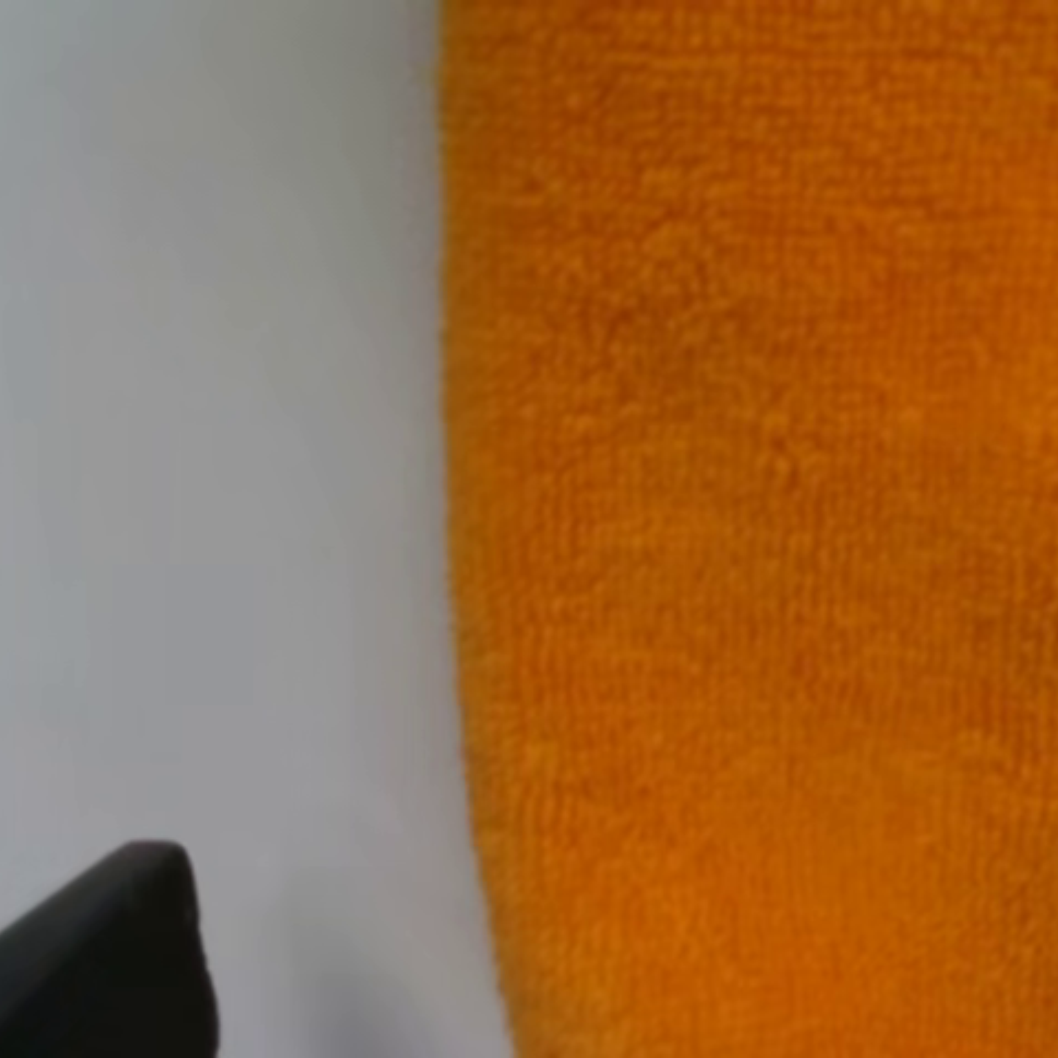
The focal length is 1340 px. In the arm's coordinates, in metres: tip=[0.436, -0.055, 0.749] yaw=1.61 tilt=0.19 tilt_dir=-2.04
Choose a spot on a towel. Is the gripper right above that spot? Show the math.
Towel: pixel (913, 351)
Going straight down, the gripper lands at: (717, 824)
Gap right in the picture ≈ 0.016 m
Gap up in the picture ≈ 0.045 m
Picture right, in the arm's axes = (cos(yaw), sin(yaw)) = (cos(1.61), sin(1.61)) = (-0.039, 0.999)
Picture up, in the arm's axes = (-sin(yaw), cos(yaw)) = (-0.999, -0.039)
Move = gap right × picture right + gap up × picture up = 0.016 × (-0.039, 0.999) + 0.045 × (-0.999, -0.039) = (-0.046, 0.014) m
Target = tip + move = (0.436, -0.055) + (-0.046, 0.014) = (0.390, -0.041) m
Distance to move = √((-0.046)² + 0.014²) = 0.048 m
Lined up (within 0.02 m)? 0.048 ≥ 0.02, so no
